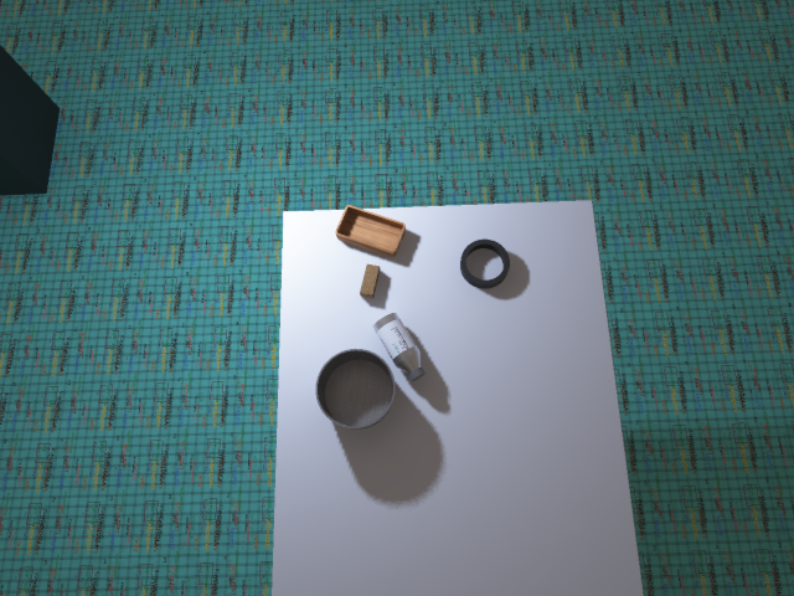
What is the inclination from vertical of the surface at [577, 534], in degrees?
approx. 90 degrees
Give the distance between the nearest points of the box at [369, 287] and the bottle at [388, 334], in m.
approx. 0.057 m
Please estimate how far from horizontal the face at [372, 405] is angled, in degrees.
approx. 0 degrees
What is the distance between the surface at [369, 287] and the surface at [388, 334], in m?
approx. 0.114 m
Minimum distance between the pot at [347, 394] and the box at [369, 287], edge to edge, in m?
approx. 0.121 m
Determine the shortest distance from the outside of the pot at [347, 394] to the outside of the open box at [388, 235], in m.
approx. 0.212 m
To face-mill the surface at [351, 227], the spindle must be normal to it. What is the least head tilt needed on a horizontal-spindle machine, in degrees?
approx. 89 degrees
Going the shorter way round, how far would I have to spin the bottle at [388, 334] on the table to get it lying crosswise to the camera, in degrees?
approx. 60 degrees
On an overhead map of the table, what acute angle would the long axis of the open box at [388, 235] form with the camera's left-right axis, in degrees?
approx. 20 degrees
